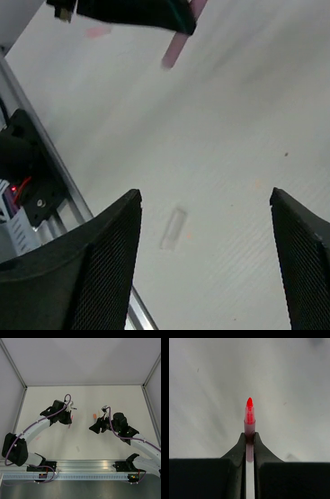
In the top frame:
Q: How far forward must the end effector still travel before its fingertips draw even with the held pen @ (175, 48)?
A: 0.181 m.
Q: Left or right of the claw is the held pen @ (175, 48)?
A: Pretty sure it's left.
